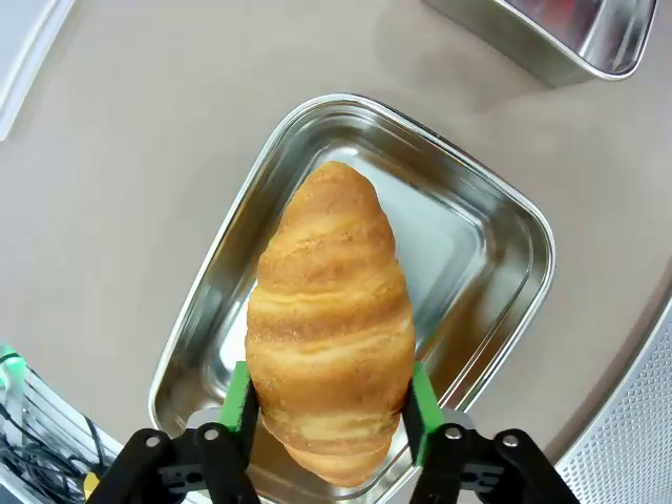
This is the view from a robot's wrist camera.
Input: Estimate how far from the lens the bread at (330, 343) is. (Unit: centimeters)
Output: 11.1 cm.
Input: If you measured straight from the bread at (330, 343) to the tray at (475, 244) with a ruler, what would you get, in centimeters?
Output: 11.1 cm.
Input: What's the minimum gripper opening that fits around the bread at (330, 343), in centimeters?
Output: 5.4 cm.
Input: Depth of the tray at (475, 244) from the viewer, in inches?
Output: 7.4 in.
